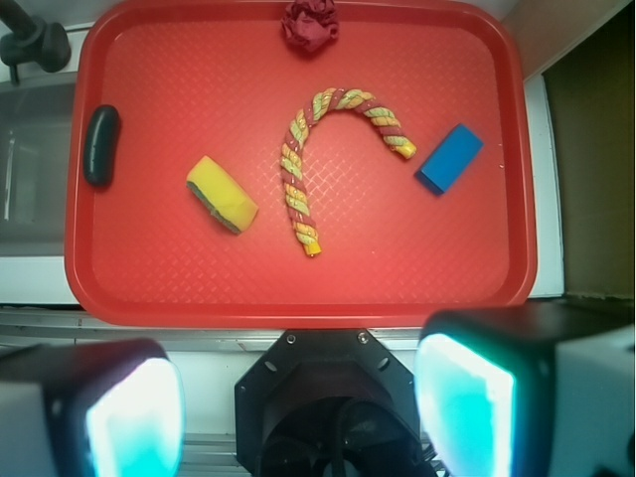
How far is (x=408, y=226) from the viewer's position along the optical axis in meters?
0.284

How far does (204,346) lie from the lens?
0.275 m

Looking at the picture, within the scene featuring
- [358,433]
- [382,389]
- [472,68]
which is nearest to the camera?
[358,433]

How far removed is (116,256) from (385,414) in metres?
0.244

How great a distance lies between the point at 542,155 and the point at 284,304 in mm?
279

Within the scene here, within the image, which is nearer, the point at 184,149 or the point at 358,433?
the point at 358,433

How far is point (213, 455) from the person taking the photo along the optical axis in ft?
0.889

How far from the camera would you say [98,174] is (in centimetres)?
26.5

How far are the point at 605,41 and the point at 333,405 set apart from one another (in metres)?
0.345

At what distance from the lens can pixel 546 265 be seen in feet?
0.953

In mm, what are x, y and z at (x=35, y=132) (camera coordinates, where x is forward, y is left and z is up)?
(284, 249, 103)

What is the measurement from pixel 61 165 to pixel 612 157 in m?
0.472

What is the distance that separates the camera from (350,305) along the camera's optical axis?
278 mm

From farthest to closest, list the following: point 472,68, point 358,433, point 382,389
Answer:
point 472,68 > point 382,389 > point 358,433

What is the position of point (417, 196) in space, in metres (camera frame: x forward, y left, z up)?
(0.286, -0.102, 0.041)

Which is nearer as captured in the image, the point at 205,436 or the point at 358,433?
the point at 358,433

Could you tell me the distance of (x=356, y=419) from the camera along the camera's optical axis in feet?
0.653

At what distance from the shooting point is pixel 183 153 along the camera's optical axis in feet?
0.929

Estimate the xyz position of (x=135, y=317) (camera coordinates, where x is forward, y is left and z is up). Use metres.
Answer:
(0.261, 0.135, -0.060)

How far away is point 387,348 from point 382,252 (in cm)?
7.9

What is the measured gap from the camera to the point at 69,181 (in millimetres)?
267

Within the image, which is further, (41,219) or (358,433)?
(41,219)

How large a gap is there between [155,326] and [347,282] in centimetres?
16.3
